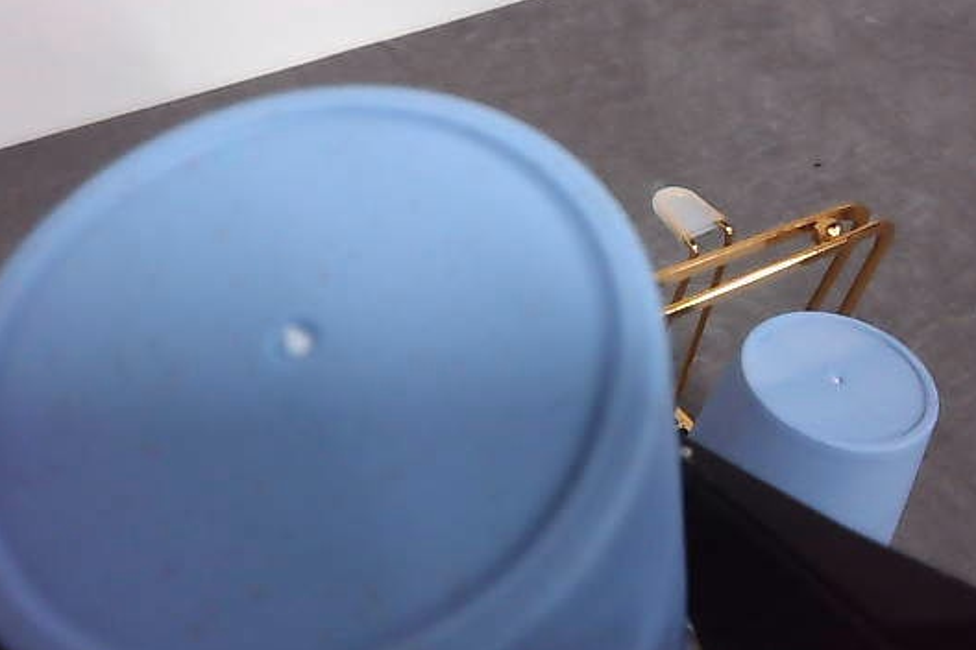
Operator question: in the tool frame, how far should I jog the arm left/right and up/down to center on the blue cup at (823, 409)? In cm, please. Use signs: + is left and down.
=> [-12.4, 5.4]
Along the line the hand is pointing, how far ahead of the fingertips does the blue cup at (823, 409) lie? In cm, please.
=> 11.6
